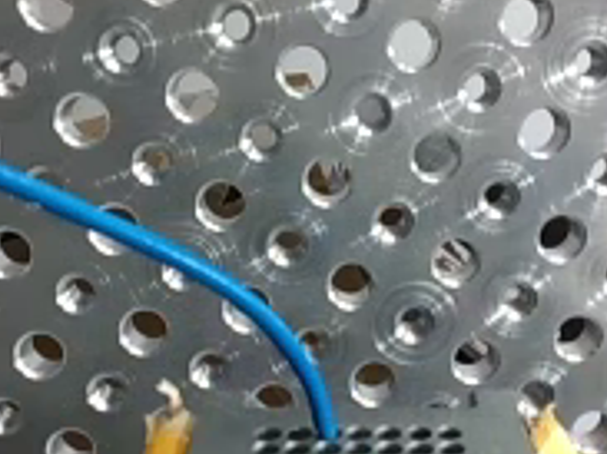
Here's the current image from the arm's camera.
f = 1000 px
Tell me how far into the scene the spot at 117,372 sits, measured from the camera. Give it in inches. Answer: 7.4 inches
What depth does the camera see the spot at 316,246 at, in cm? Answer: 18.5 centimeters
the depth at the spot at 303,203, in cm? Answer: 18.4 centimeters
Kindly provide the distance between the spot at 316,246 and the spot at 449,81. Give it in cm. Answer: 3.8 centimeters
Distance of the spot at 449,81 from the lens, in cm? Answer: 18.0 centimeters
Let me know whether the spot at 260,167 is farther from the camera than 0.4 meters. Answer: no
